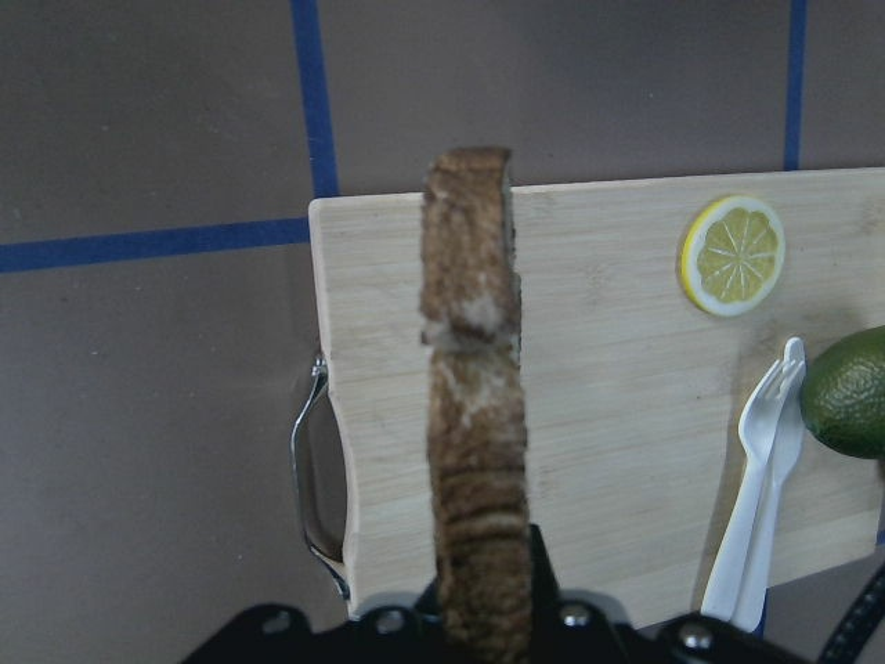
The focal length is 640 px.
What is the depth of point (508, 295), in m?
0.098
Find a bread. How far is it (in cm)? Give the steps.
Location: (472, 287)
Edge pixels: (430, 407), (522, 404)
Span in the image = √((522 − 430)² + (407 − 404)²) = 92 px
Actual span ≈ 1.4 cm
Depth = focal length × actual span / span in the image = 640 × 1.4 / 92 = 9.7 cm
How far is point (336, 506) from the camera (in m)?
0.288
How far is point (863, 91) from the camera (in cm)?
33.1
